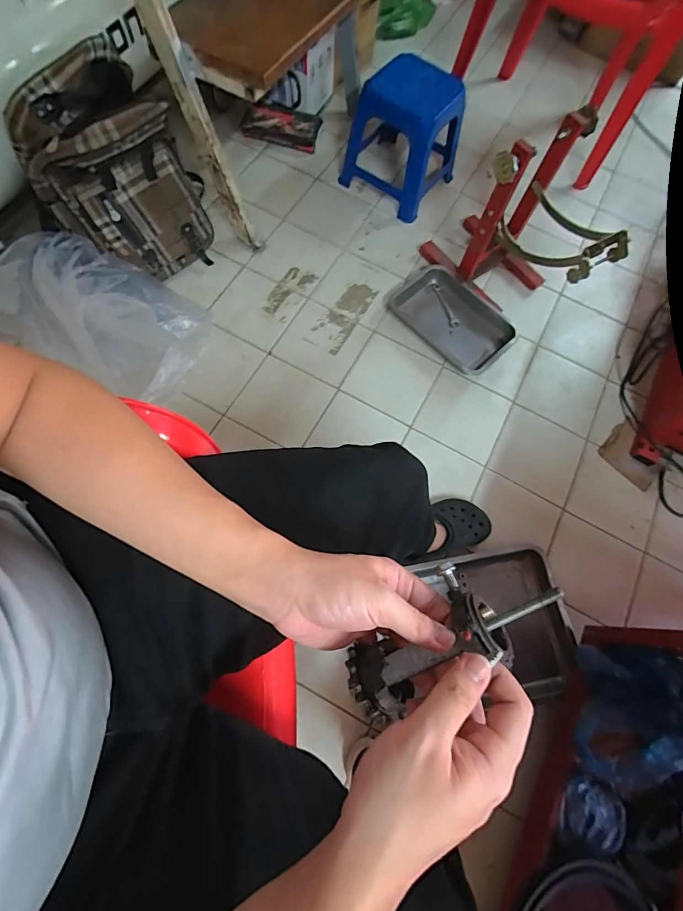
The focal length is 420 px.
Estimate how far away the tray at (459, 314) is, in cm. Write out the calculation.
Endpoints: (405, 279), (498, 358)
Actual size ≈ 31.7 cm
Size in the image = √((498 − 405)² + (358 − 279)²) = 122 px
Distance = focal length × actual size ÷ size in the image = 420 × 31.7 ÷ 122 = 109.1 cm
